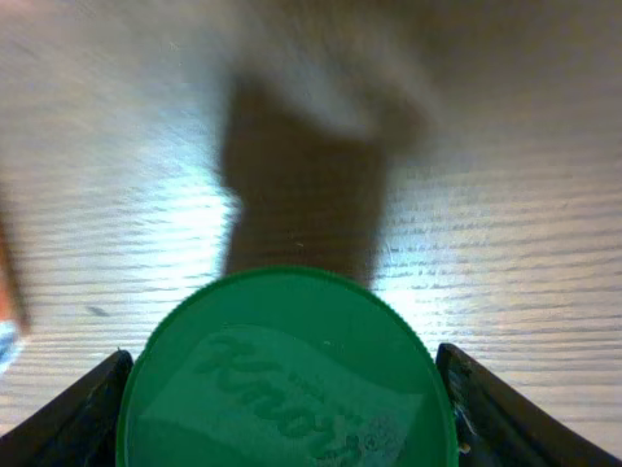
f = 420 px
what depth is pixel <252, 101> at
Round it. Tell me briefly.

The z-distance from the camera to pixel <252, 101> is 12 centimeters.

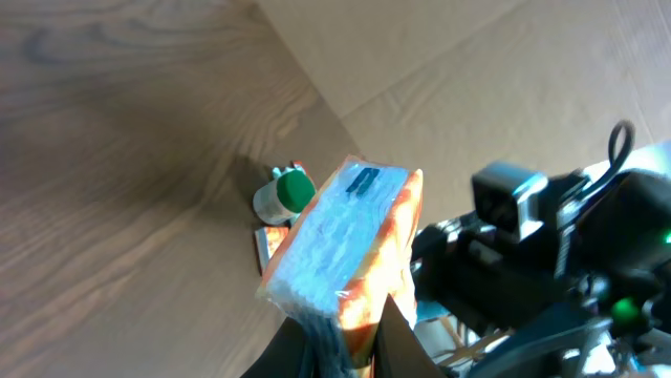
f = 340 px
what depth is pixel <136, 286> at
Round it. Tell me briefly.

The z-distance from the camera to pixel <136, 286> is 38 centimeters.

